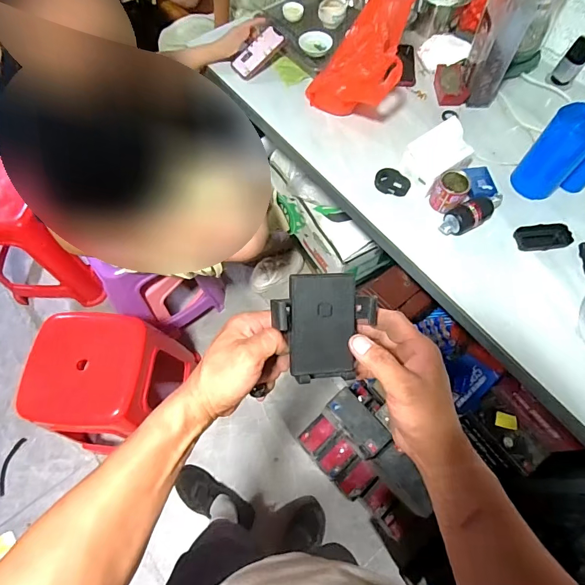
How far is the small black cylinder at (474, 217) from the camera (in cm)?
82.3
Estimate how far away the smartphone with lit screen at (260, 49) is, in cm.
101.8
